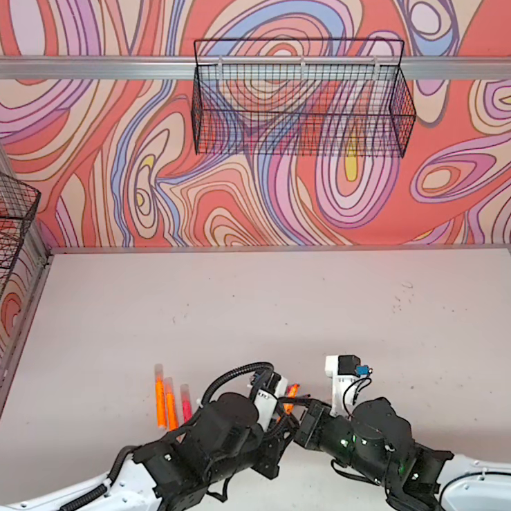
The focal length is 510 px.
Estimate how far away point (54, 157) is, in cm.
108.0
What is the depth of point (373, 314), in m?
1.12
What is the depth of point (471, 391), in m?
1.00
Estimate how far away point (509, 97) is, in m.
1.00
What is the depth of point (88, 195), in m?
1.15
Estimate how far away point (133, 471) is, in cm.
56.6
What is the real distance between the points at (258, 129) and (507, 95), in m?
0.50
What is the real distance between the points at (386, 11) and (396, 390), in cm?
69.5
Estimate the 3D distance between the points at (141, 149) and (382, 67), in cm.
50.9
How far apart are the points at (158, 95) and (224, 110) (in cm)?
13.3
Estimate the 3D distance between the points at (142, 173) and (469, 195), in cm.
74.9
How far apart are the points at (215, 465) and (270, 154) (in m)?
0.71
